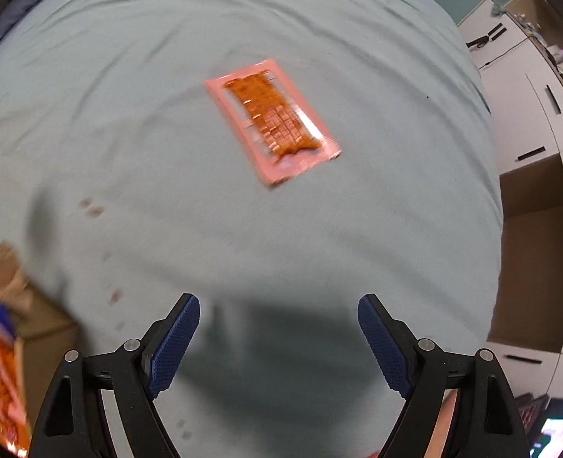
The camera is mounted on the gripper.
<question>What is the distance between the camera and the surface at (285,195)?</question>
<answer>Around 0.155 metres.</answer>
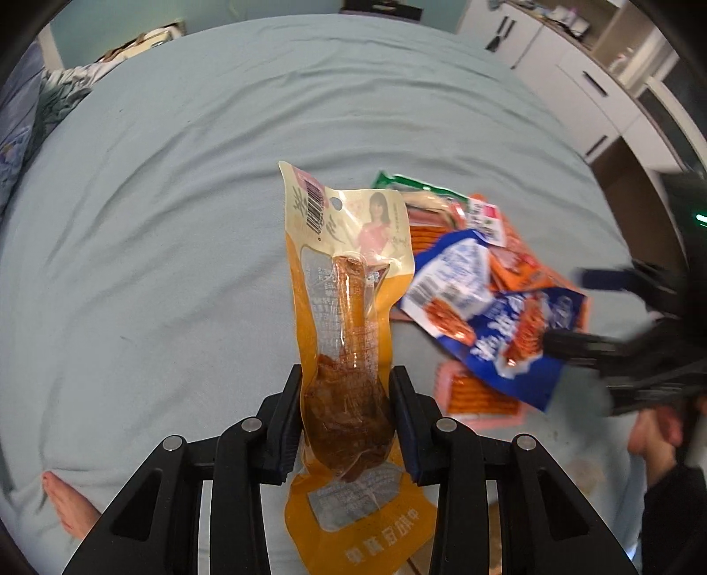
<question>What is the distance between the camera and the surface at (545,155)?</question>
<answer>Around 0.372 metres.</answer>
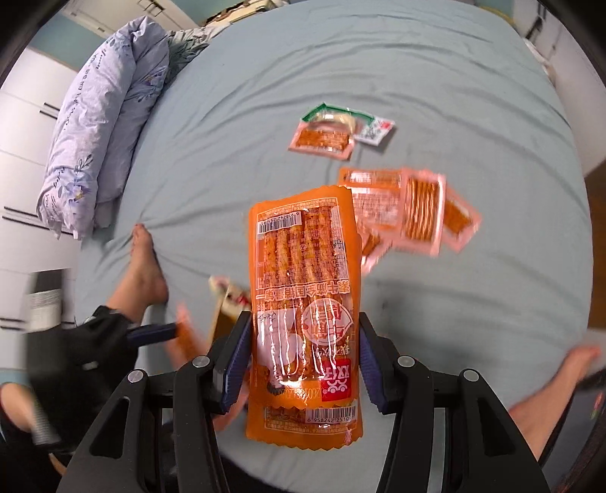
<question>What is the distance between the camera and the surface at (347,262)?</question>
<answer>Around 0.108 metres.</answer>
